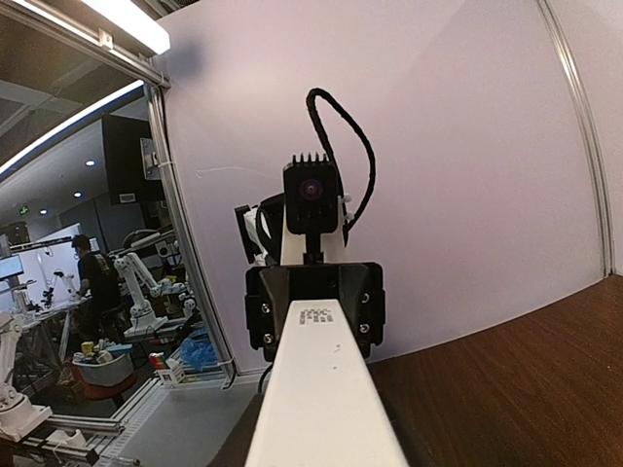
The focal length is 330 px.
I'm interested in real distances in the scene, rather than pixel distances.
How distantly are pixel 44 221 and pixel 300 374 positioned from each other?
5.843m

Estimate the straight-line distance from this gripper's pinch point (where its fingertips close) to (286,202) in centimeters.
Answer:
14.7

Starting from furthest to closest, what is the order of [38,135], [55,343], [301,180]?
[38,135] > [55,343] > [301,180]

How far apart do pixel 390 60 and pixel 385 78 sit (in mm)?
45

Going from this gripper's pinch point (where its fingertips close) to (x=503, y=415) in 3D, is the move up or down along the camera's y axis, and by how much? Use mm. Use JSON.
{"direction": "down", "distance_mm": 208}

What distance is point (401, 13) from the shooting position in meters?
0.625

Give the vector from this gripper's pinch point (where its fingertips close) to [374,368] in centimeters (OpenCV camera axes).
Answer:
(11.7, 22.5, 53.5)

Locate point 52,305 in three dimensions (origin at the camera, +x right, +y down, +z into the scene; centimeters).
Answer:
(-291.6, 82.8, 277.6)

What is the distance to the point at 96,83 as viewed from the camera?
2.721 metres

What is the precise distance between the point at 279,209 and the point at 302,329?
7.55 inches

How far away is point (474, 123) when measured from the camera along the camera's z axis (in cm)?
64.3

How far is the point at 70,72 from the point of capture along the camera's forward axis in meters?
2.341

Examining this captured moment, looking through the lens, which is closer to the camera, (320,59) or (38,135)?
(320,59)

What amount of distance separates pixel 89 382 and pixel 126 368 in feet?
0.867

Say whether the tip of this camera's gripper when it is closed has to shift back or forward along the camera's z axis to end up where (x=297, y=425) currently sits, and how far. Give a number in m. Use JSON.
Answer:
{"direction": "back", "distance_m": 0.038}

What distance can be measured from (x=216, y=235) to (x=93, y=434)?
553 millimetres

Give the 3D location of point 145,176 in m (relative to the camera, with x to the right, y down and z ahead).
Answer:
(-0.433, -0.138, 0.756)

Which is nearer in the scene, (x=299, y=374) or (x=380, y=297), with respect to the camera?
(x=299, y=374)

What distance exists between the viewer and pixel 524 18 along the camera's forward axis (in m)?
0.602

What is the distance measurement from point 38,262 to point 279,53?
12.270 feet

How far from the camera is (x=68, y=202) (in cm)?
410.1

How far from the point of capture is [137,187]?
72.7cm

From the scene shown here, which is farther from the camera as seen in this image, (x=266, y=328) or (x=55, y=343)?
(x=55, y=343)

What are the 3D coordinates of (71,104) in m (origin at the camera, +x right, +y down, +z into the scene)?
(-2.784, -1.439, 2.855)

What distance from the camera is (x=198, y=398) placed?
654 mm

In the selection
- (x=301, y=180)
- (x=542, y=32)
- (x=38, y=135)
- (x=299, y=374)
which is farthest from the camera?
(x=38, y=135)

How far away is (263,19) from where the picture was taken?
64.4 cm
